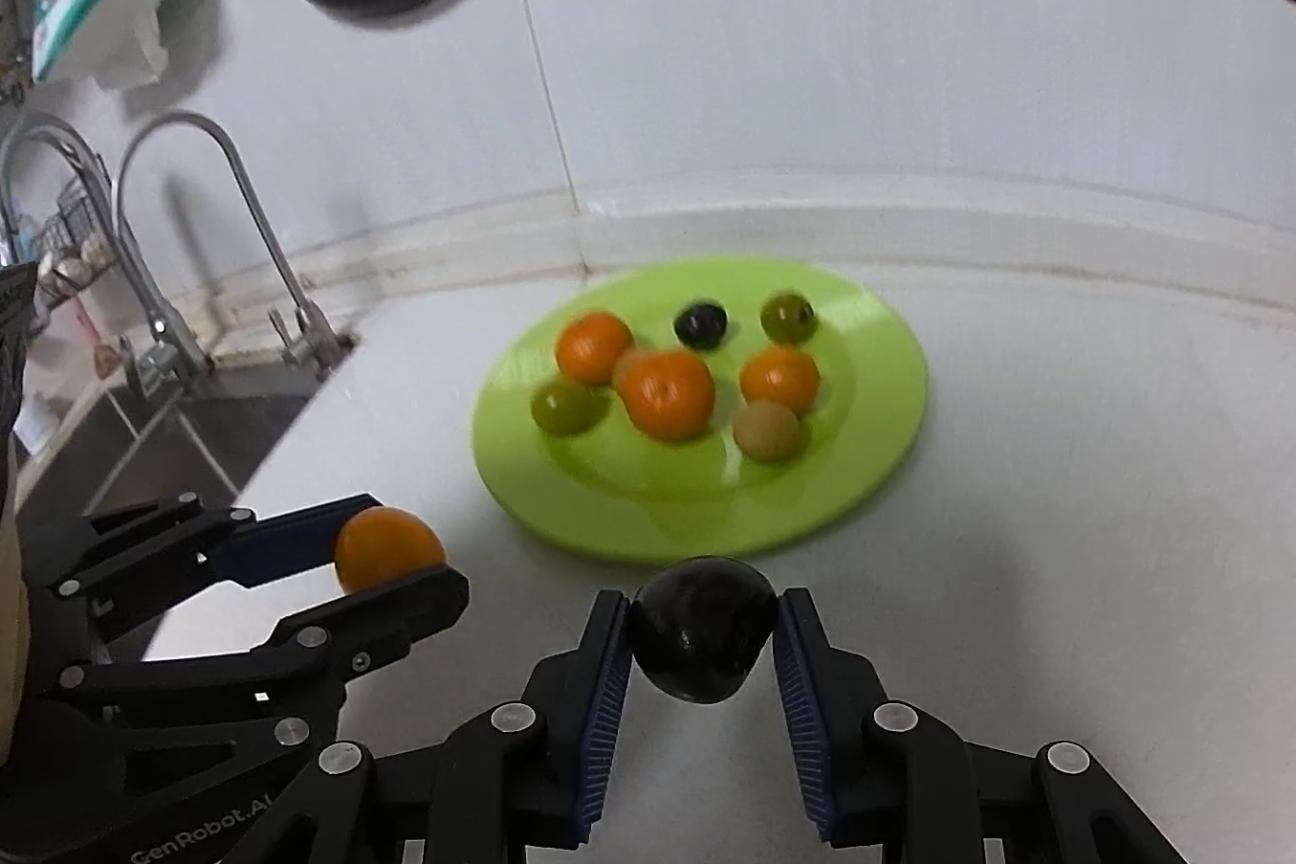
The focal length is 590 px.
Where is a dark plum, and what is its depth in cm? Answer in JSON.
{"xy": [701, 629], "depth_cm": 10.2}
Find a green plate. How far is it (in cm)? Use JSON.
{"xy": [873, 449], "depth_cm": 22.7}
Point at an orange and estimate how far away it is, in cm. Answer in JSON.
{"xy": [387, 549], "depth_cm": 13.6}
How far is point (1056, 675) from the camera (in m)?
0.163
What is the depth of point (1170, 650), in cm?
15.6
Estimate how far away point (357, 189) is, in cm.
40.2
